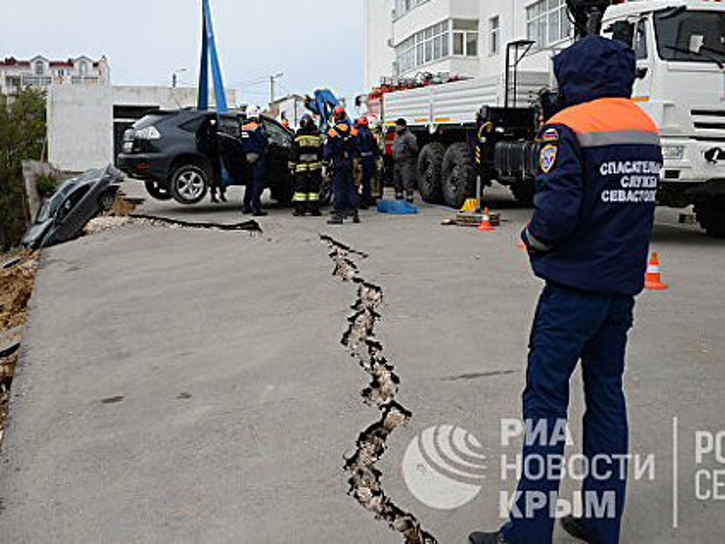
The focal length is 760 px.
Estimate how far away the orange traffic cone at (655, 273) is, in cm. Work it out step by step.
Edge pixels: (651, 252), (662, 289)
Physical size ≈ 35.6 cm
Apparent size = √((662 - 651)² + (289 - 252)²) = 39 px
Depth = focal length × physical size / apparent size = 760 × 35.6 / 39 = 693.7 cm
